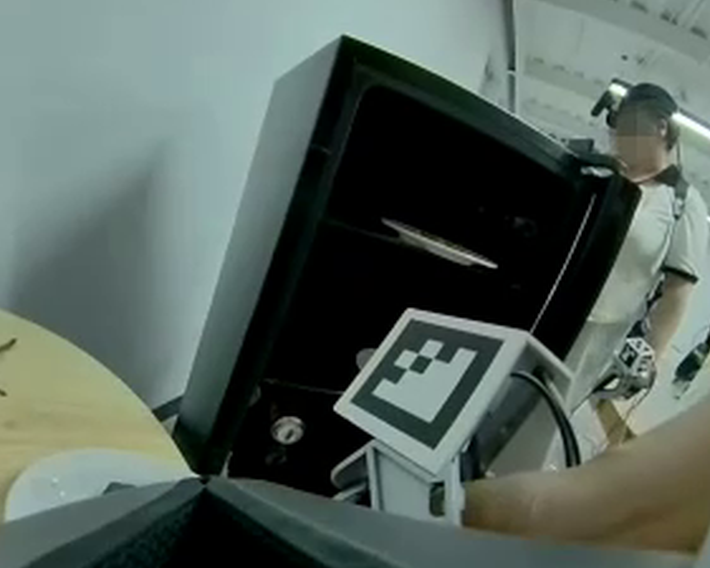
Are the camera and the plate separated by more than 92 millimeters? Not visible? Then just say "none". Yes
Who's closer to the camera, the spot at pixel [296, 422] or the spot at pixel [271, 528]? spot at pixel [271, 528]
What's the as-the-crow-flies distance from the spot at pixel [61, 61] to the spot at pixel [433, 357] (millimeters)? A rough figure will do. 609
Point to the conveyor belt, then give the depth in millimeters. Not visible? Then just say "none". none
